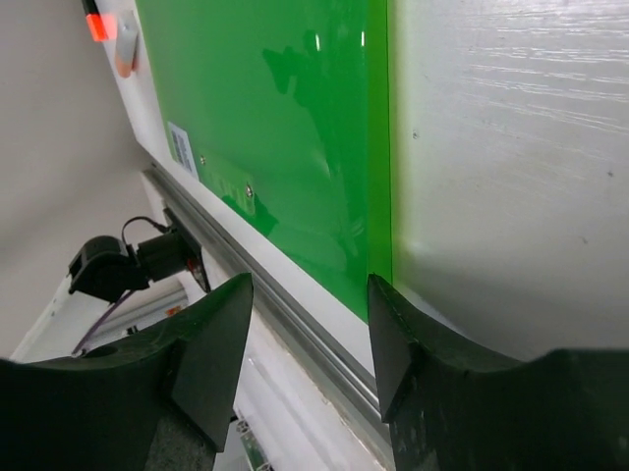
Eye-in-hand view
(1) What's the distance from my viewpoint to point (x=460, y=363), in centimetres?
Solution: 6.6 centimetres
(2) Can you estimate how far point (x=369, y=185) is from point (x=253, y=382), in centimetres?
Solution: 49.0 centimetres
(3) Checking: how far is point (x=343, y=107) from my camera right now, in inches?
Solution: 5.1 inches
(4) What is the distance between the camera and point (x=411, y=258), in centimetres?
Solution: 13.6 centimetres
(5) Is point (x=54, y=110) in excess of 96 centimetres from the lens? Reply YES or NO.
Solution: NO
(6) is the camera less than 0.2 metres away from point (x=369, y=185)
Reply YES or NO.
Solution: YES
